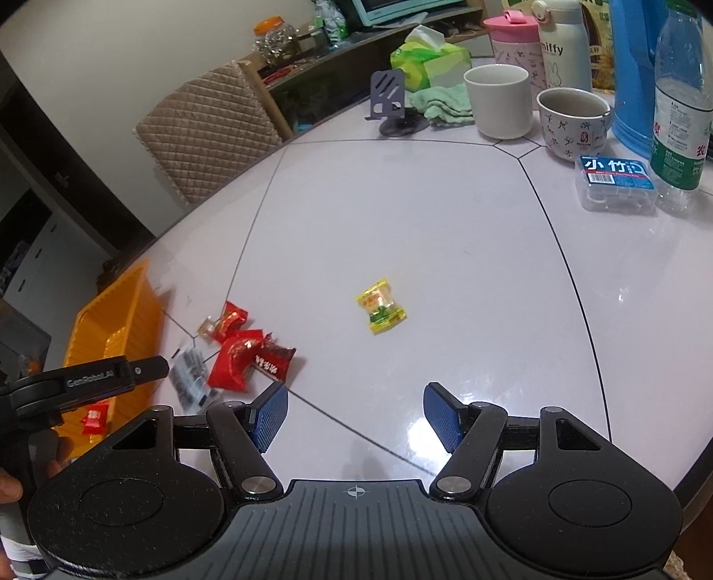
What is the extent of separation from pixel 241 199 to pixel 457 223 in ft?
1.236

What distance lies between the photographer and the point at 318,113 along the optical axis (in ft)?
3.972

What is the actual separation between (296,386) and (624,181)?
1.215ft

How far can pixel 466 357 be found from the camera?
0.243 meters

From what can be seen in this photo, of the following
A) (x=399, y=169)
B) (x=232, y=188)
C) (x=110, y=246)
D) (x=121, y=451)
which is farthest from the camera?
(x=110, y=246)

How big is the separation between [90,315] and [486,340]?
59.1 centimetres

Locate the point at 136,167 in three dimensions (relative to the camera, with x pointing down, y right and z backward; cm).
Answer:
(-60.5, -94.5, -110.5)

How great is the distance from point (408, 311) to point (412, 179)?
0.187 metres

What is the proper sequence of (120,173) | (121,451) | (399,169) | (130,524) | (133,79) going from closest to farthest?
(130,524)
(121,451)
(399,169)
(133,79)
(120,173)

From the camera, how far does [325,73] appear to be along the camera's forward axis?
1155mm

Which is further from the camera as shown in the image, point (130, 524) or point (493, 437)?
point (493, 437)

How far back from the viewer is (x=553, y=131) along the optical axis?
0.278 metres

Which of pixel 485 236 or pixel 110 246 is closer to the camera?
pixel 485 236

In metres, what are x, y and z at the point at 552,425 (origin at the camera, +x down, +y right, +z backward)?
(0.031, 0.052, -0.074)

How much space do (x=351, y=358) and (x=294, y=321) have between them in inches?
3.12

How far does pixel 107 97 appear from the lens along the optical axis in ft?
2.719

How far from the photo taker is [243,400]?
299mm

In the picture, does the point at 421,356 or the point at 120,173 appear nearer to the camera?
the point at 421,356

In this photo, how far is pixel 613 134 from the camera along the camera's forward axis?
300 millimetres

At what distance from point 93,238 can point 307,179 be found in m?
3.133

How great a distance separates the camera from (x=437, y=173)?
1.222ft

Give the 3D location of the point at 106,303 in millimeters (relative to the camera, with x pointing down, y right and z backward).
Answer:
(-8, -407, -430)

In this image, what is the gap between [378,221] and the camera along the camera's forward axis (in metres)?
0.361
